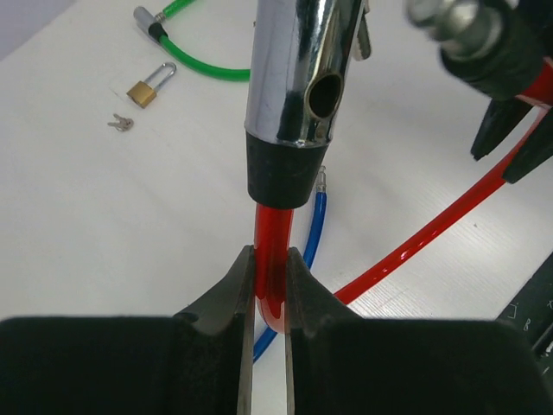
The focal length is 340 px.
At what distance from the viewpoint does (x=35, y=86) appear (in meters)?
0.473

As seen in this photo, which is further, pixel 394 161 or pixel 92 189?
pixel 92 189

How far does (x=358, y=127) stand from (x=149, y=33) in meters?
0.314

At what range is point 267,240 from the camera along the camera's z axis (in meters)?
0.116

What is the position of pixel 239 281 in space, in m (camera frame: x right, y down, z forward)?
(-0.012, 0.021, 0.101)

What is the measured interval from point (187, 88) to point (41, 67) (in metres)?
0.234

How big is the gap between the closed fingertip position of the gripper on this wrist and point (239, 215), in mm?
231

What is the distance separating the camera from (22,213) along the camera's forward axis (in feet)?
1.359

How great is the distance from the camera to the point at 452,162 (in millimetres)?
363

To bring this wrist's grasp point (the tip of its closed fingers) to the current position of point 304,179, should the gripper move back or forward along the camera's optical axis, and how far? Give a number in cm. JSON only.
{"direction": "back", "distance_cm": 4.9}

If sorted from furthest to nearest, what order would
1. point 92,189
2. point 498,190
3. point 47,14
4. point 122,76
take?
point 47,14 → point 122,76 → point 92,189 → point 498,190

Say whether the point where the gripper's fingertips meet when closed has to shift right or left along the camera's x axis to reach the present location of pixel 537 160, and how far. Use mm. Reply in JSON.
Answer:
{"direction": "right", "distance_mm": 106}

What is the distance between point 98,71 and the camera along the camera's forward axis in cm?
46.6

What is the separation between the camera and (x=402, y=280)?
1.098 ft

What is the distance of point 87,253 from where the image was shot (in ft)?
1.270

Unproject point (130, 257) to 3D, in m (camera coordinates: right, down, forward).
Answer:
(-0.169, 0.051, 0.379)

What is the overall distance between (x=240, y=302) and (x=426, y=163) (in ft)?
1.105

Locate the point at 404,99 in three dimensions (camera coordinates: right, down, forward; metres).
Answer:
(0.148, -0.132, 0.393)

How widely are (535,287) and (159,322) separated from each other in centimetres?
39.6

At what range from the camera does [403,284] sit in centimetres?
33.3

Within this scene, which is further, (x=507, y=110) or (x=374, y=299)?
(x=374, y=299)

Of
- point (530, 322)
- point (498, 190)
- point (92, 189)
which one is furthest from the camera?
point (92, 189)

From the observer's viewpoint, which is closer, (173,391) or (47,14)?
(173,391)

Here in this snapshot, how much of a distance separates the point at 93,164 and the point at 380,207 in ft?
1.159

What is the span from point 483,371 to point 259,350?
0.321 metres

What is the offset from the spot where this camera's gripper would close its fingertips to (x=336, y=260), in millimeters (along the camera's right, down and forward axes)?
(64, 32, 199)

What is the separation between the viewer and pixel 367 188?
367 millimetres
